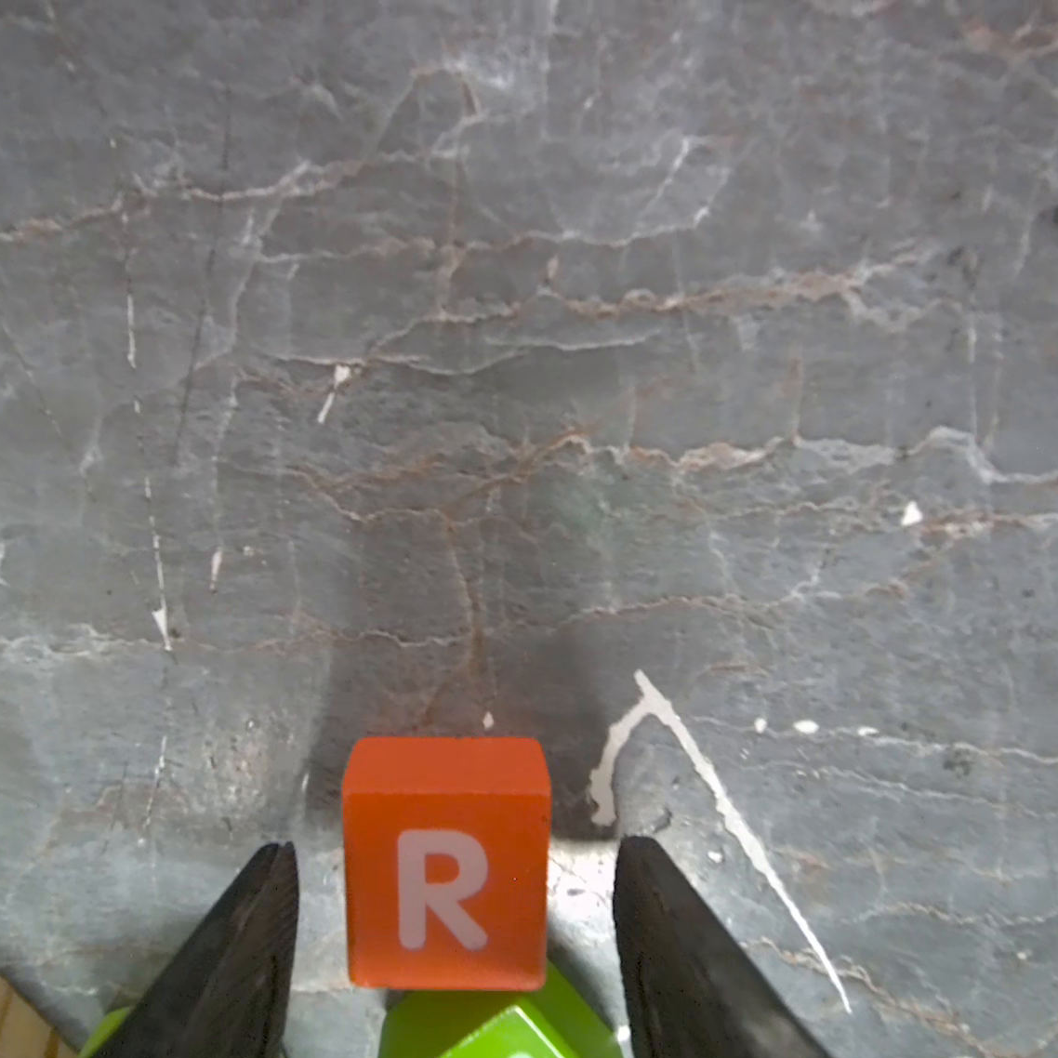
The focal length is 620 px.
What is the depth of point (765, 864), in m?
0.10
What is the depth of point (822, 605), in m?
0.10
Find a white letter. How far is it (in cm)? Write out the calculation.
Position in the image: (422, 842)
Endpoints: (398, 890), (478, 890)
Size in the image = 478 − 398 = 80 px
Real size ≈ 1.1 cm
Depth = focal length × real size / size in the image = 620 × 1.1 / 80 = 8.5 cm
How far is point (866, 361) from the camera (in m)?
0.09
